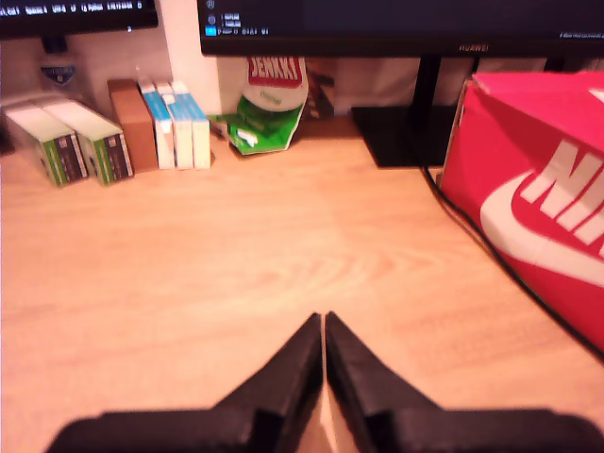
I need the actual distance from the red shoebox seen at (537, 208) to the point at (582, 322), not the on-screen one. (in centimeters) Roughly 8.1 cm.
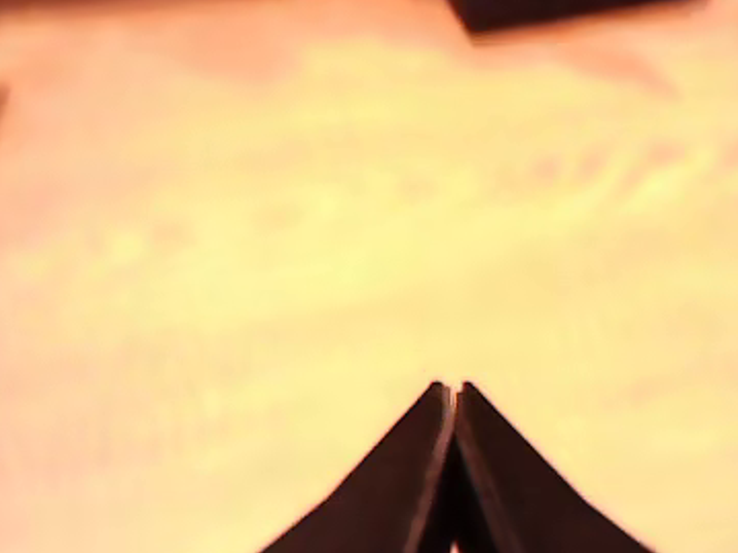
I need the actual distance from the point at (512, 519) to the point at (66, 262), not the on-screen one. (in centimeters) Roughly 26.4 cm.
